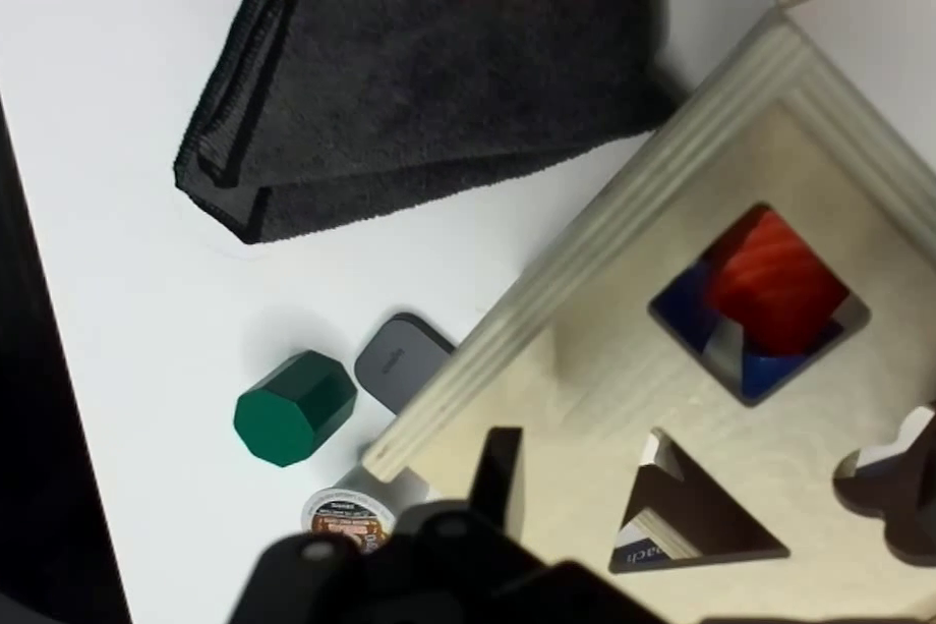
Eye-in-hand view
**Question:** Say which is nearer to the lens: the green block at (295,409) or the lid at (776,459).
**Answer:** Pretty sure it's the lid.

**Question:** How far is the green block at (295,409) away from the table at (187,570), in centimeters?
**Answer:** 19.8 cm or so.

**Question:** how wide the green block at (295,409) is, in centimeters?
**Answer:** About 3.8 cm, judging by the image.

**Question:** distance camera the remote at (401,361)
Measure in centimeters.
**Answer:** The camera is 33.7 cm from the remote at (401,361).

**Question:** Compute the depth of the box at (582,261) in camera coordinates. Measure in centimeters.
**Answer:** Roughly 15.4 cm from the viewpoint.

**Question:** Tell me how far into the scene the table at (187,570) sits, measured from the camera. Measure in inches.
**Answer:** Roughly 17.5 in from the viewpoint.

